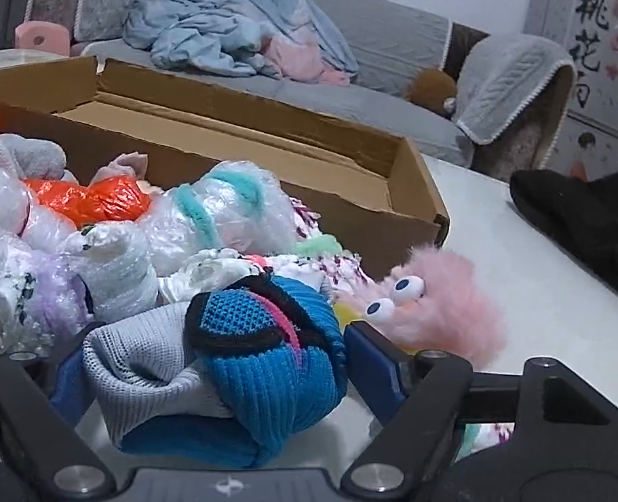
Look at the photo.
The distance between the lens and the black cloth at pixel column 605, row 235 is 41.0 cm.
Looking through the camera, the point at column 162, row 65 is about 131.4 cm away.
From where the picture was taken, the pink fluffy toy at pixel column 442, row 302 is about 17.9 cm away.
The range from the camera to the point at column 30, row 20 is 128.9 cm.
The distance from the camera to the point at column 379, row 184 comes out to 45.0 cm.
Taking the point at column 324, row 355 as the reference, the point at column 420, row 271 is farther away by 7.4 cm.
